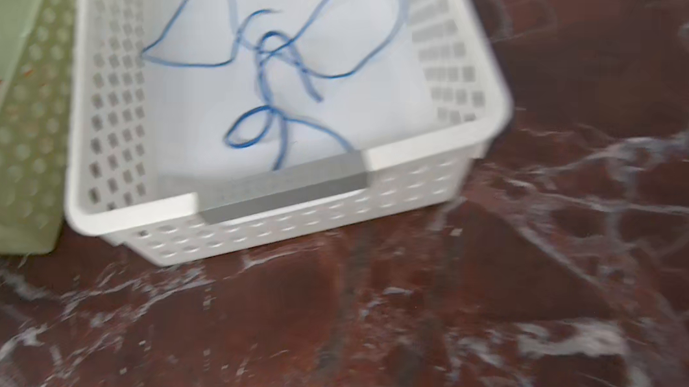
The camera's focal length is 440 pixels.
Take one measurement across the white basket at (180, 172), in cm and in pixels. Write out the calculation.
Physical size: about 22.1 cm
Opposite edges: (74, 58), (493, 58)
Size in pixels = 493 - 74 = 419 px
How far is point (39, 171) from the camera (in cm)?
28.8
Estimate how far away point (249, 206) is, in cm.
20.3
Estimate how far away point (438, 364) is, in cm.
23.6
